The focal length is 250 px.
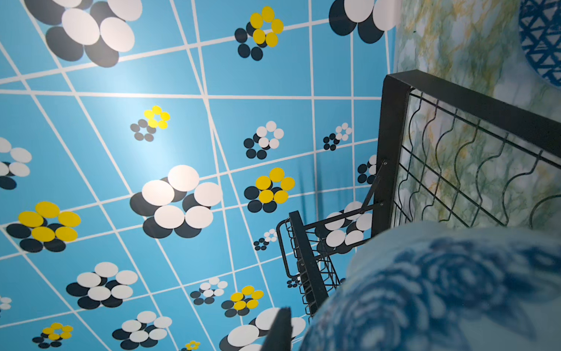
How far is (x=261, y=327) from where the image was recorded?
0.761m

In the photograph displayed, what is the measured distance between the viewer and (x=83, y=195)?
490 millimetres

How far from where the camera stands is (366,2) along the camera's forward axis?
0.424 metres

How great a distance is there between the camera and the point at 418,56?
37.4 cm

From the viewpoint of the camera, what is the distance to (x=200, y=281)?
2.085ft

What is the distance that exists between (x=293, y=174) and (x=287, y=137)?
82mm

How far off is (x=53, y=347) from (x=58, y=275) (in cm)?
21.8

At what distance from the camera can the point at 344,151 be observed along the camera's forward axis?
54.7cm

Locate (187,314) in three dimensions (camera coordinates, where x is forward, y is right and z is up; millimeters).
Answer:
(677, -240, -342)

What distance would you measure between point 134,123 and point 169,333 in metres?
0.538

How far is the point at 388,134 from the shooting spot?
16.65 inches

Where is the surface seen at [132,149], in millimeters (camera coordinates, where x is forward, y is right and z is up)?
(468, -257, 42)

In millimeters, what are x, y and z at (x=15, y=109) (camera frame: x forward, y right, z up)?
(415, -391, 91)

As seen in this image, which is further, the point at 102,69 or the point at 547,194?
the point at 102,69

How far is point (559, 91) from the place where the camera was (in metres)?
0.203

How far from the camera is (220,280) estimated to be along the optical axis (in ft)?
2.121

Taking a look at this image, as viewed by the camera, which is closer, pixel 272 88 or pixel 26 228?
pixel 272 88

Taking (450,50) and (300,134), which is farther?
(300,134)

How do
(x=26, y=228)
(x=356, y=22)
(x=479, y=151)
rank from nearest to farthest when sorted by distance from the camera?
(x=479, y=151), (x=356, y=22), (x=26, y=228)

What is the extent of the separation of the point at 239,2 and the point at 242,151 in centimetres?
23.1

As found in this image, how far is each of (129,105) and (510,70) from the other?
52.7cm

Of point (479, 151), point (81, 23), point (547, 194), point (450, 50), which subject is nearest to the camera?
point (547, 194)

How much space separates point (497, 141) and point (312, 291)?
283 mm
